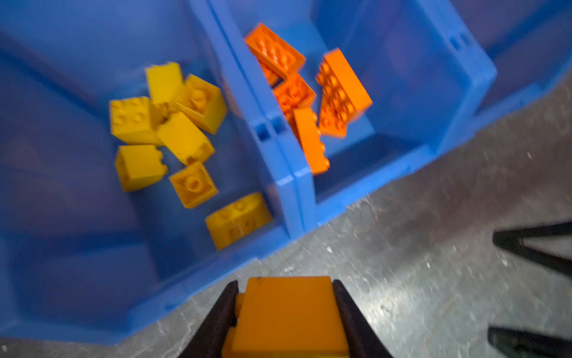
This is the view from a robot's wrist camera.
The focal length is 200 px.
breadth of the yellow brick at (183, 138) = 32 mm
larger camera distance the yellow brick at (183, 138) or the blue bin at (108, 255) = the yellow brick
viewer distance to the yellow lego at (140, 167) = 189 mm
